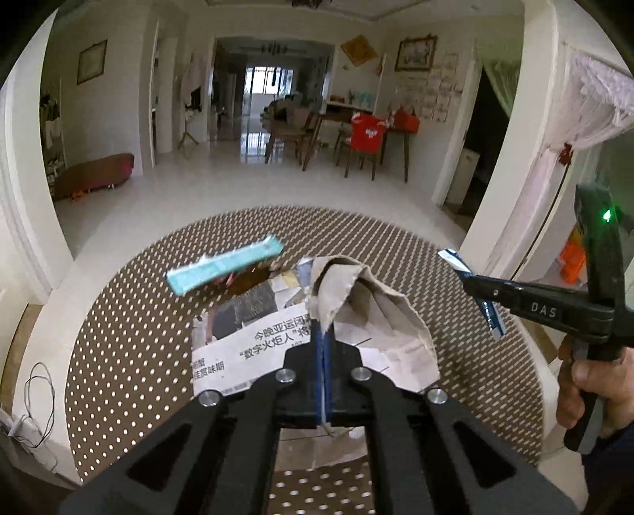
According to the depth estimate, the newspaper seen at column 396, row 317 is 0.13 metres from the camera.
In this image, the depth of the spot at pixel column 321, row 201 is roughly 2.20 metres.
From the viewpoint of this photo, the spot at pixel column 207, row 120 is 3.45 metres away.
